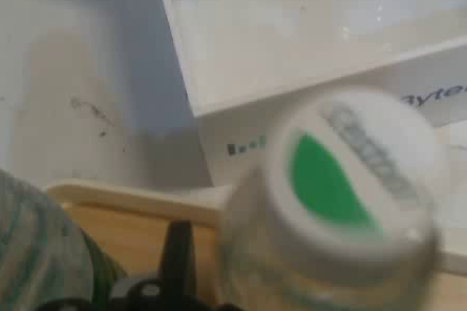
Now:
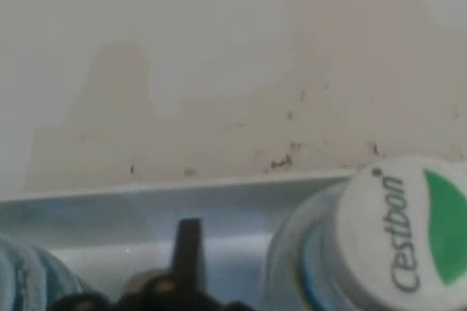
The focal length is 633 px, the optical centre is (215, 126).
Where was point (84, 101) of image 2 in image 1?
out of view
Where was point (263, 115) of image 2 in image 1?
out of view
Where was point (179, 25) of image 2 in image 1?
out of view
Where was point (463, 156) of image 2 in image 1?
out of view
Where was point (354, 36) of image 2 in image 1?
out of view
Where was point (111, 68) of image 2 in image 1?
out of view
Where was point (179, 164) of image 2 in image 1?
out of view
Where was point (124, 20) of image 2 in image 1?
out of view
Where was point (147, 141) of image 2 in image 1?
out of view
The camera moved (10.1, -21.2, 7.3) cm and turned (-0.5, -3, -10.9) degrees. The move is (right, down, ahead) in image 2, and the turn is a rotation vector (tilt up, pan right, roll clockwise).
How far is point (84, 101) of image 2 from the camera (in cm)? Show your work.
Same point in image 1: out of view, so can't triangulate
Depth ~ 35.7 cm
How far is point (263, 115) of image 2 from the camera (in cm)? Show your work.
Same point in image 1: out of view, so can't triangulate
Depth ~ 34.7 cm
